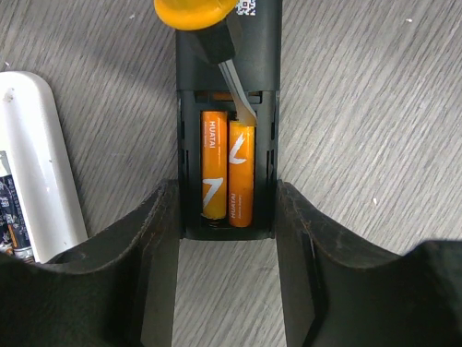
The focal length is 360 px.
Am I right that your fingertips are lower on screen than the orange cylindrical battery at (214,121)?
Yes
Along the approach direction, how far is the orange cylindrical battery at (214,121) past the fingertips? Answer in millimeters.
12 millimeters
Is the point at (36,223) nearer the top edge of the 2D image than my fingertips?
No
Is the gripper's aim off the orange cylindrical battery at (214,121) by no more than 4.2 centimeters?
Yes
